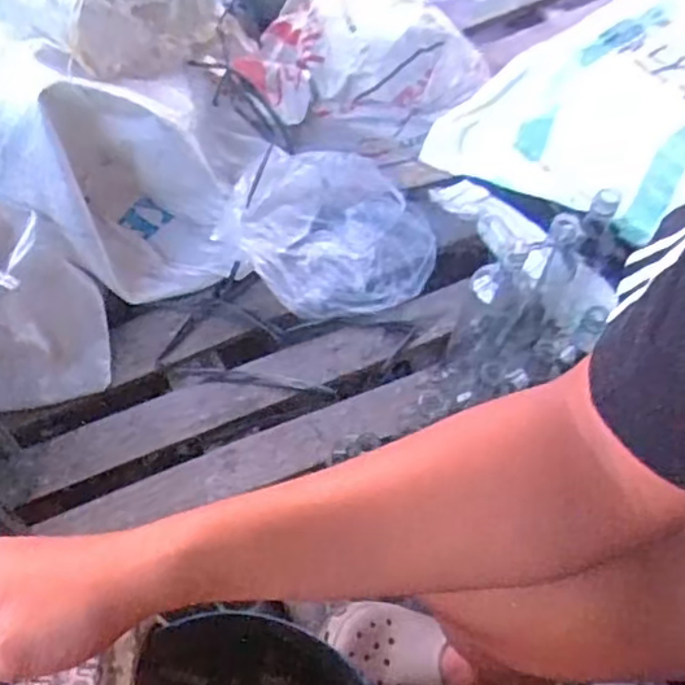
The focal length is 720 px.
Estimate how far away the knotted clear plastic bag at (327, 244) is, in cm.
117.9
